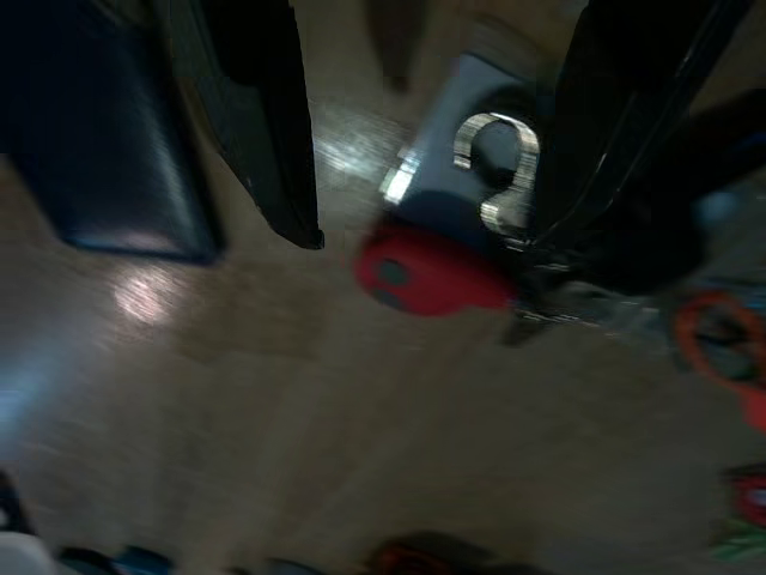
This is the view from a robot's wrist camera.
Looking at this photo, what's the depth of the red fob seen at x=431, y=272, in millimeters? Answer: 152 mm.
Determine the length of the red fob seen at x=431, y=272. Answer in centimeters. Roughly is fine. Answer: 5 cm.
